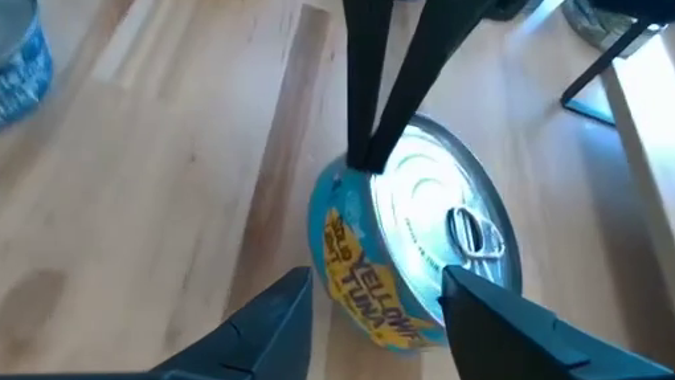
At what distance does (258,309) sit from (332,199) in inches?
2.64

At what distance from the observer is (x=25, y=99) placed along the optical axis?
0.589ft

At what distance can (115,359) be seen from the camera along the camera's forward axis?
0.486 ft

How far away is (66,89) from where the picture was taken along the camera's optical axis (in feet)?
0.650

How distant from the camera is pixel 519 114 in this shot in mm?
300

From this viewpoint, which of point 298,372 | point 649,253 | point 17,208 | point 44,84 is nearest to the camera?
point 298,372

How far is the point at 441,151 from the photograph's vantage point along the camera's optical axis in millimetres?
175

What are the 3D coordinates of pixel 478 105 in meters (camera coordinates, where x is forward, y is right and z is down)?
(0.290, 0.095, -0.057)

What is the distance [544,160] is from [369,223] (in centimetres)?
20.0

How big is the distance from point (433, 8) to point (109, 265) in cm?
14.5

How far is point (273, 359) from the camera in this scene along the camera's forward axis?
0.067 m

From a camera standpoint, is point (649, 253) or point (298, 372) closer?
point (298, 372)

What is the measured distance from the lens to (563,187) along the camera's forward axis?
275 mm

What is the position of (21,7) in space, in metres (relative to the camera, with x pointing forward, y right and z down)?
(0.175, -0.126, -0.073)

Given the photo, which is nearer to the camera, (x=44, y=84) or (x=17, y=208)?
(x=17, y=208)

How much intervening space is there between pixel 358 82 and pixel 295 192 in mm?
93

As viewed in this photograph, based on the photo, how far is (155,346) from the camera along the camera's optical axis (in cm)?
15.4

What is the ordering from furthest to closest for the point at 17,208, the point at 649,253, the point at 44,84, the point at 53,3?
the point at 649,253 → the point at 53,3 → the point at 44,84 → the point at 17,208

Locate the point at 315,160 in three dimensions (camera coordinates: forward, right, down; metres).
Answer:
(0.222, -0.011, -0.015)

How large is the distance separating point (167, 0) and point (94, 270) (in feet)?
0.532

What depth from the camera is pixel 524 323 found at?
0.235ft

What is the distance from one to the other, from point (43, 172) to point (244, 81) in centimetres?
10.5

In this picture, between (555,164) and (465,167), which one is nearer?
(465,167)
